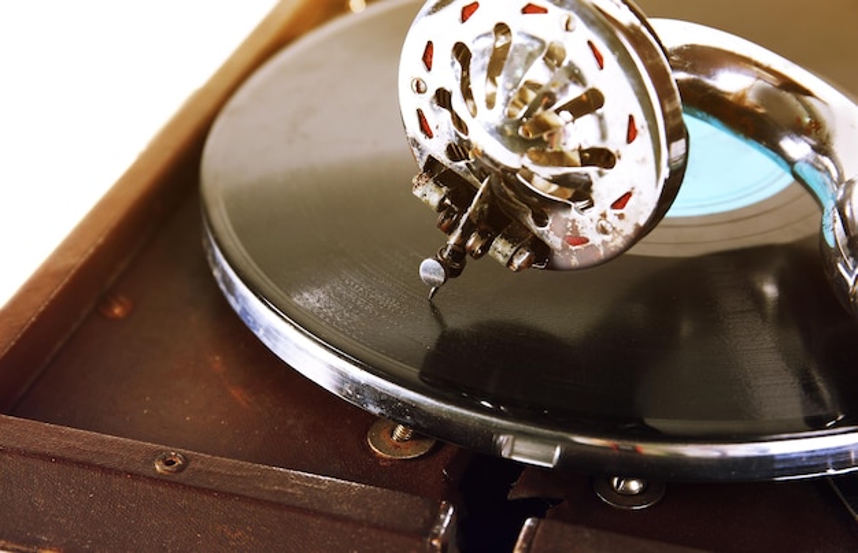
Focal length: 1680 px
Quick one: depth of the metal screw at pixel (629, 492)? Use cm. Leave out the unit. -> 36.0
